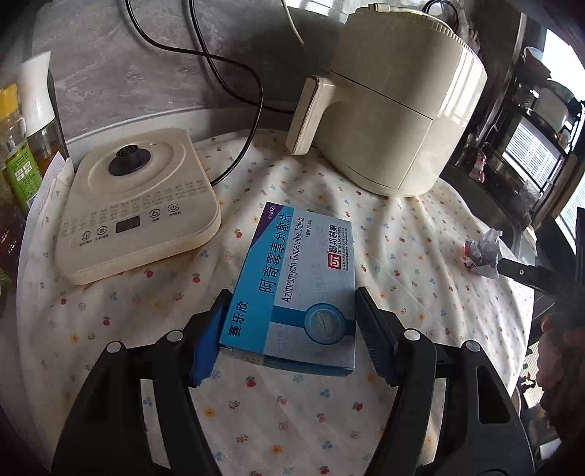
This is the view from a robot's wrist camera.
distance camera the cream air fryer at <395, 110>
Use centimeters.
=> approx. 20.7 centimetres
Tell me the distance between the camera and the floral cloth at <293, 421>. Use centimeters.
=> approx. 11.2 centimetres
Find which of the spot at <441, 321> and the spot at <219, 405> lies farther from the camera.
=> the spot at <441, 321>
